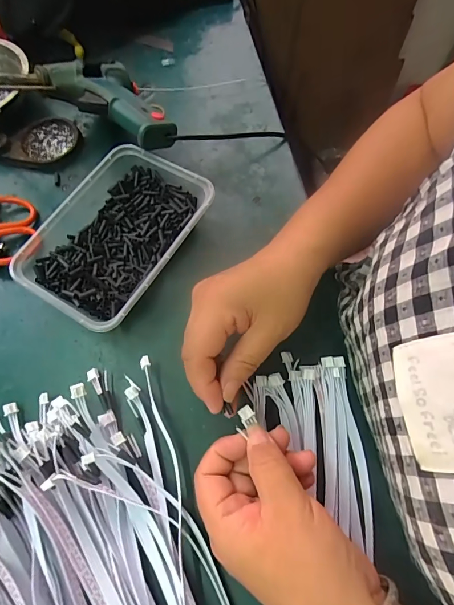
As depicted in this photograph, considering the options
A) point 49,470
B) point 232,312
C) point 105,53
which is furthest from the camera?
point 105,53

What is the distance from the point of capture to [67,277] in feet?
0.986

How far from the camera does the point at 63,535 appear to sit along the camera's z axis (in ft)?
0.757

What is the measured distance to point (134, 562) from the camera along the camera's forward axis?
241mm

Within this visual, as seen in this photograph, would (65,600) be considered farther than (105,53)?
No

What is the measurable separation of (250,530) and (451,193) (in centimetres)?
20.5

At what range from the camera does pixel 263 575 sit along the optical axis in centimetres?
18.8

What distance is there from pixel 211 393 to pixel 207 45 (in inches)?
16.85

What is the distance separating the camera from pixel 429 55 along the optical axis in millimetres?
856

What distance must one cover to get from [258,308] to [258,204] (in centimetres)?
17.3

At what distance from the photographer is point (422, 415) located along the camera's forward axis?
0.173m

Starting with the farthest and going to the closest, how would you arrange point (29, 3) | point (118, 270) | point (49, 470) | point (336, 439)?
point (29, 3)
point (118, 270)
point (336, 439)
point (49, 470)

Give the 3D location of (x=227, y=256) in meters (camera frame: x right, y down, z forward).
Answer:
(-0.001, -0.044, 0.346)

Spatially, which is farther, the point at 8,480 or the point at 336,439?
the point at 336,439

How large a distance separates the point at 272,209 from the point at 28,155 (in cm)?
26.8

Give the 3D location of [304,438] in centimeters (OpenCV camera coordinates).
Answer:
(5.4, 9.8, 26.7)

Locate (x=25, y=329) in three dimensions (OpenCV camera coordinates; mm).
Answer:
(-179, 24, 310)

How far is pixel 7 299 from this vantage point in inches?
12.67

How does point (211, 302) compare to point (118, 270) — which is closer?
point (211, 302)

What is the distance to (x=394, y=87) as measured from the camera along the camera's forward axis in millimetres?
914

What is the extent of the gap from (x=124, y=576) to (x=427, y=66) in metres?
1.119

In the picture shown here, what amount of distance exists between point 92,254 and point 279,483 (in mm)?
243

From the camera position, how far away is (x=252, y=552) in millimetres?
191
